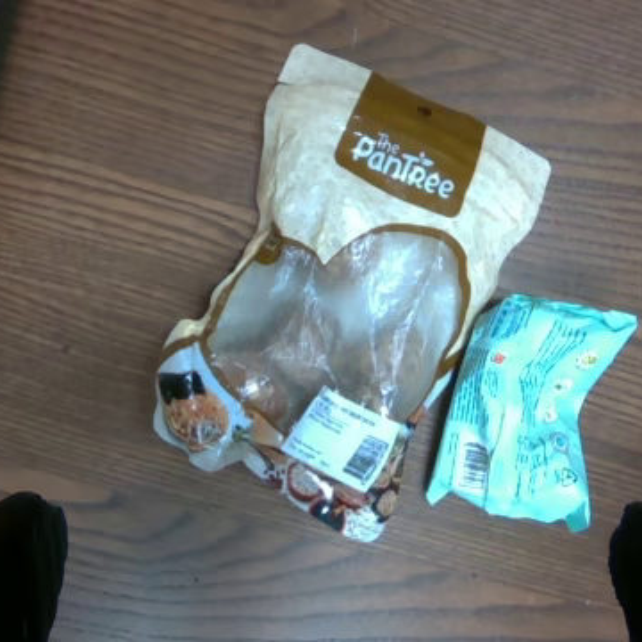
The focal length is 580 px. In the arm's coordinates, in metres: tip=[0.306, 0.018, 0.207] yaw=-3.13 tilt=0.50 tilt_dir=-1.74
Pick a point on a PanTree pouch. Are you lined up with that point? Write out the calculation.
PanTree pouch: at (302, 375)
Going straight down, the gripper lands at: (294, 407)
Gap right in the image ≈ 0.003 m
Gap up in the image ≈ 0.015 m
Image right, in the arm's axes = (cos(yaw), sin(yaw)) = (cos(-3.13), sin(-3.13)) = (-1.000, -0.012)
Image up, in the arm's axes = (-sin(yaw), cos(yaw)) = (0.012, -1.000)
Move = gap right × image right + gap up × image up = 0.003 × (-1.000, -0.012) + 0.015 × (0.012, -1.000) = (-0.003, -0.015) m
New position = tip + move = (0.306, 0.018) + (-0.003, -0.015) = (0.303, 0.003) m
Length of the move = √((-0.003)² + (-0.015)²) = 0.015 m
Lined up (within 0.02 m)? 0.015 < 0.02, so yes
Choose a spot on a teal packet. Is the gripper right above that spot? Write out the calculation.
Teal packet: at (543, 348)
Going straight down, the gripper lands at: (294, 407)
Gap right in the image ≈ 0.122 m
Gap up in the image ≈ 0.029 m
Image right, in the arm's axes = (cos(yaw), sin(yaw)) = (cos(-3.13), sin(-3.13)) = (-1.000, -0.012)
Image up, in the arm's axes = (-sin(yaw), cos(yaw)) = (0.012, -1.000)
Move = gap right × image right + gap up × image up = 0.122 × (-1.000, -0.012) + 0.029 × (0.012, -1.000) = (-0.122, -0.030) m
New position = tip + move = (0.306, 0.018) + (-0.122, -0.030) = (0.184, -0.012) m
Length of the move = √((-0.122)² + (-0.030)²) = 0.126 m
Lined up (within 0.02 m)? 0.126 ≥ 0.02, so no
